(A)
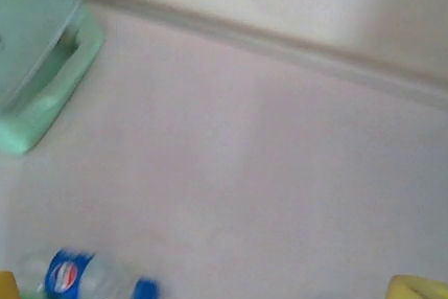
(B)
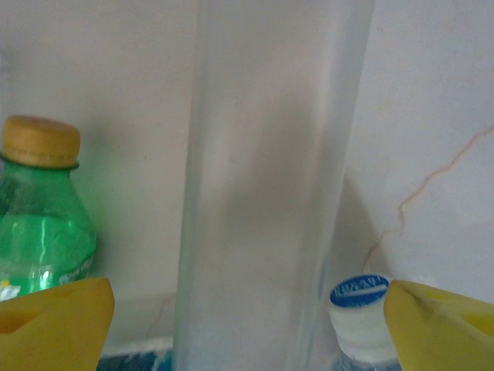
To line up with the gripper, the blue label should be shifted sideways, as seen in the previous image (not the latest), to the right.
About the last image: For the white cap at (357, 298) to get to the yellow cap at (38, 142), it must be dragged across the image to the left.
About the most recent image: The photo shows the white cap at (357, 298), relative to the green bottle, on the right.
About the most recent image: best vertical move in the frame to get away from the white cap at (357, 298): up
